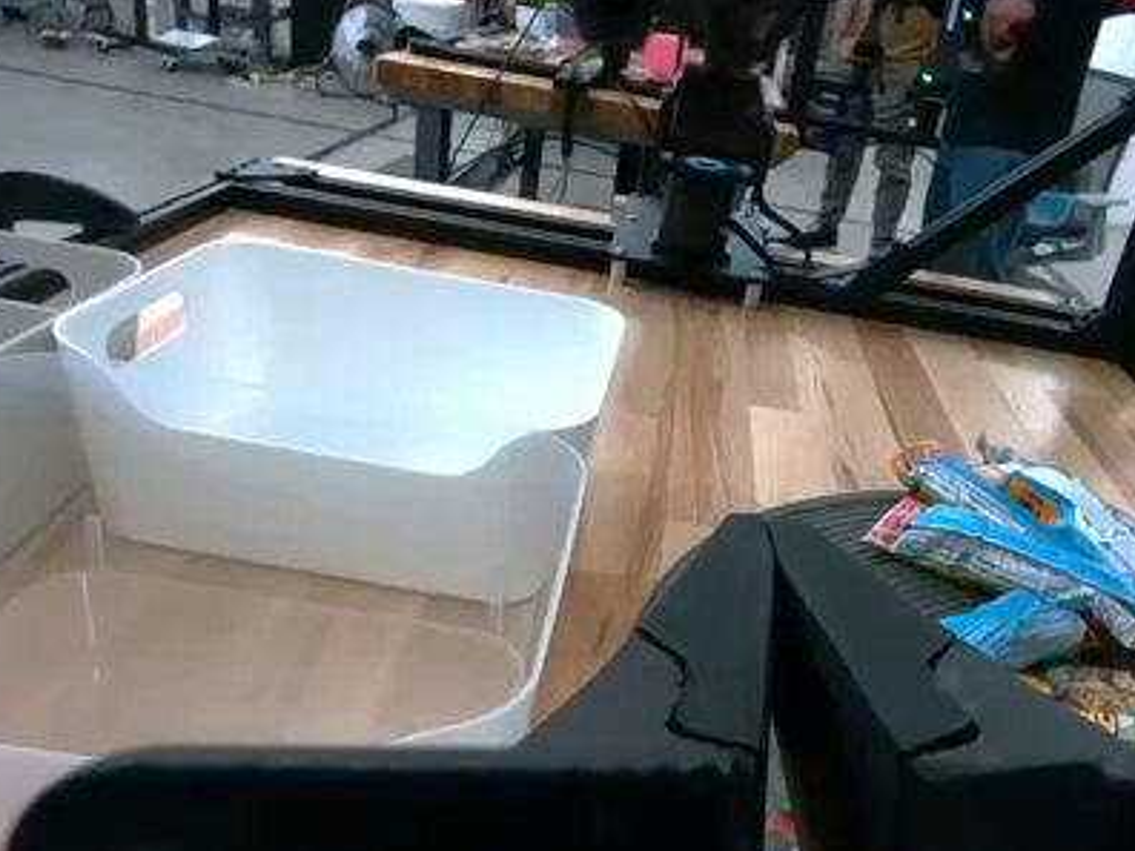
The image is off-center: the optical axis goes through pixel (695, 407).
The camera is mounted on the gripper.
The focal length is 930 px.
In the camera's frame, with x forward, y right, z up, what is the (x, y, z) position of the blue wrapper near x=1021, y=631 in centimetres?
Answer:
(37.2, 13.1, -9.0)
